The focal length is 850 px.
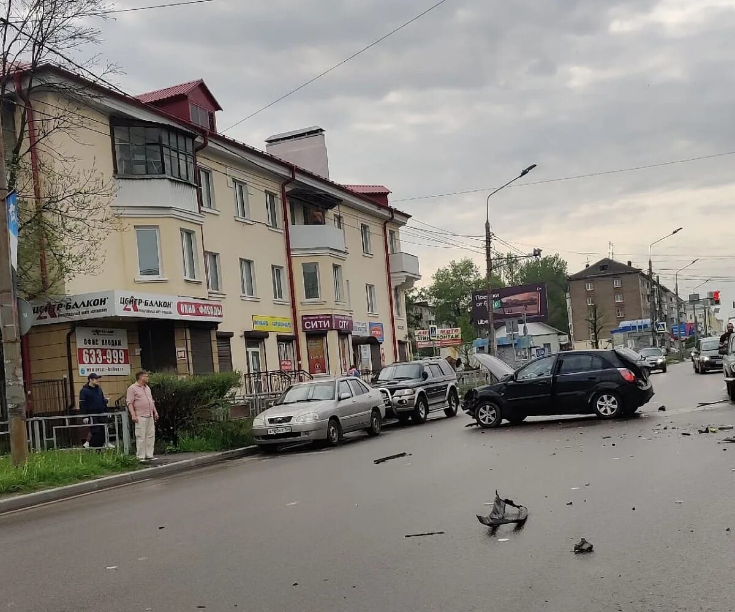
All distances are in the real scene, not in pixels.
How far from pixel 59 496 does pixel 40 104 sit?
1386 centimetres

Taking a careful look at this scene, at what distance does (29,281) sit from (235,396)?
19.1ft

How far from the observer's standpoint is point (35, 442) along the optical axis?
1712cm

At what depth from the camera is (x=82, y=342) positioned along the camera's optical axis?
23328 mm

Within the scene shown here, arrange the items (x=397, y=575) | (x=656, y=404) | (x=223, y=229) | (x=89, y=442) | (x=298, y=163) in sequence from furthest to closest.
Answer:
(x=298, y=163) > (x=223, y=229) > (x=656, y=404) > (x=89, y=442) > (x=397, y=575)

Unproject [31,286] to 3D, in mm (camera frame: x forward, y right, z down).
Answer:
(21266, -8406, -483)

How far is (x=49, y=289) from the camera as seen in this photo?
22125 mm

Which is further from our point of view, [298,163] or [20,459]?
[298,163]

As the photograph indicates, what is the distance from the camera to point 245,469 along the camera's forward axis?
1478cm

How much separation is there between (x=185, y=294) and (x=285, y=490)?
16778 millimetres

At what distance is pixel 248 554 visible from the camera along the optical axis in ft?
23.2

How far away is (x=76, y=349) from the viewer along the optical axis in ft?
75.8

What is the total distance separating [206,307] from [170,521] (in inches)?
693

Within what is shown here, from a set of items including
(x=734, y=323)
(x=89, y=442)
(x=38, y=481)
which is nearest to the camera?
(x=38, y=481)

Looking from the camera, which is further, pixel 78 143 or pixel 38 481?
pixel 78 143

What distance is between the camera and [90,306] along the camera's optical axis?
73.9ft

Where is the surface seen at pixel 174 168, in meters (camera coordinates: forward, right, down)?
(26.94, -6.12, -4.36)

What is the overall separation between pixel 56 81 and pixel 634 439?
1786 centimetres

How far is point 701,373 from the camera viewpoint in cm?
4084

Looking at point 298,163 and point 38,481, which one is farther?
point 298,163

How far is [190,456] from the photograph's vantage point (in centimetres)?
1714

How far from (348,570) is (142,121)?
2210 cm

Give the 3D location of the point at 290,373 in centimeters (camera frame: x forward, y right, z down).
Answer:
(3234, -293, 258)
